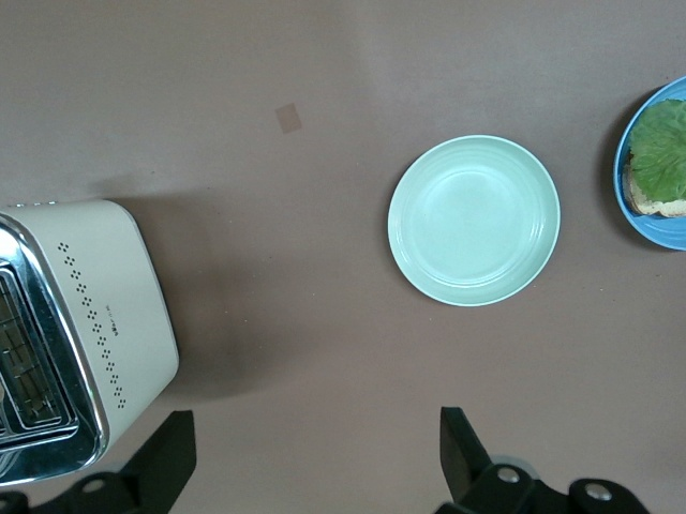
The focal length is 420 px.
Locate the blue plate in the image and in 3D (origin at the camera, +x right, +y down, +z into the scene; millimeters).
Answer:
(643,229), at (350, -38, 484)

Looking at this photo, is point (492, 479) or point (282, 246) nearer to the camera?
point (492, 479)

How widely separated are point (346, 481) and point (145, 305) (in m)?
0.366

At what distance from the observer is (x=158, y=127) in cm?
48.7

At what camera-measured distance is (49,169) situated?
0.500m

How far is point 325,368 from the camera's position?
54.8 centimetres

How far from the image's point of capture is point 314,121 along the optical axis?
0.482 metres

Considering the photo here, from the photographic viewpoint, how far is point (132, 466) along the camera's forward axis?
0.115 metres

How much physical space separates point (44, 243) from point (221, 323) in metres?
0.231

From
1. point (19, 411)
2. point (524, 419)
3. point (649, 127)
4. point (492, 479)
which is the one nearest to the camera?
point (492, 479)

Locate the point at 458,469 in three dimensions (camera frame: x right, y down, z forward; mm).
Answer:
(34, 63, 124)

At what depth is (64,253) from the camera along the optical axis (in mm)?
368

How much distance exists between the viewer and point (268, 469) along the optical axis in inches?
22.96

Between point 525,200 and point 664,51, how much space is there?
0.712 feet

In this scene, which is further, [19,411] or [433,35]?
[433,35]

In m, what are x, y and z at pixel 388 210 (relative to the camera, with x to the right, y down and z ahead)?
(0.051, -0.062, 0.502)

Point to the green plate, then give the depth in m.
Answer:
(474,220), 0.497 m

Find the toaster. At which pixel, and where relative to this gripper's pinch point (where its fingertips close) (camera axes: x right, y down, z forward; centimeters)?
[102,311], offset (-22.3, -1.5, 23.0)

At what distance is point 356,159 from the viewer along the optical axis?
49.0 centimetres

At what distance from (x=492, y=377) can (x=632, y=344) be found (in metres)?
0.184
